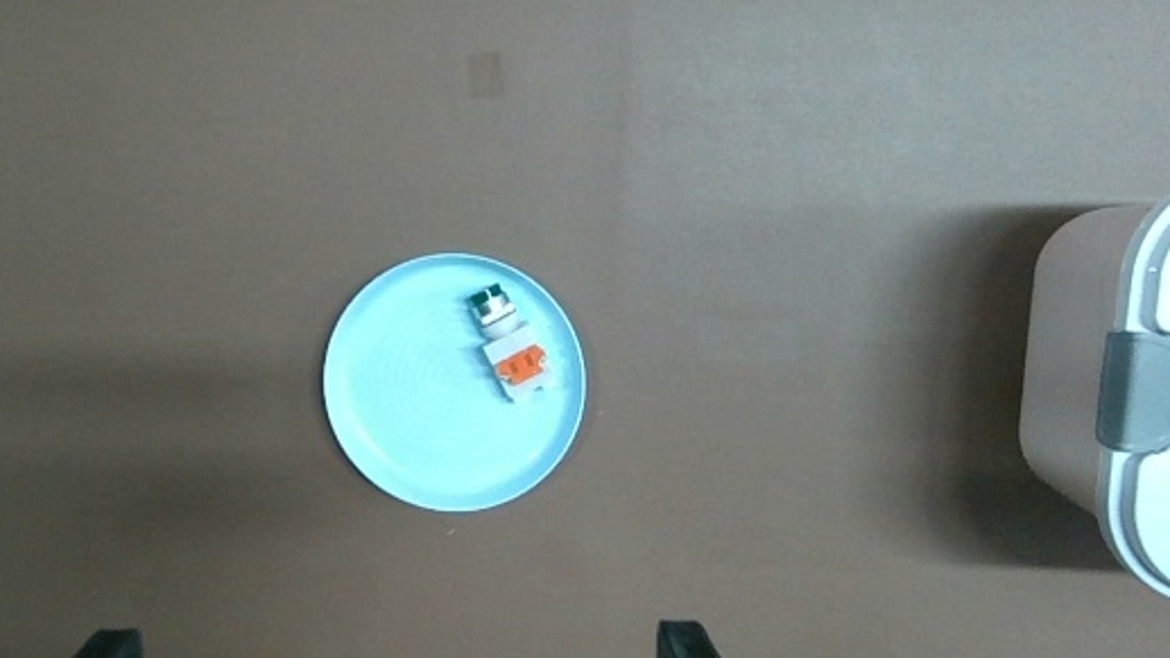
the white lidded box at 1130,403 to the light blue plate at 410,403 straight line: 42.7 cm.
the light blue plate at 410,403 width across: 18.5 cm.
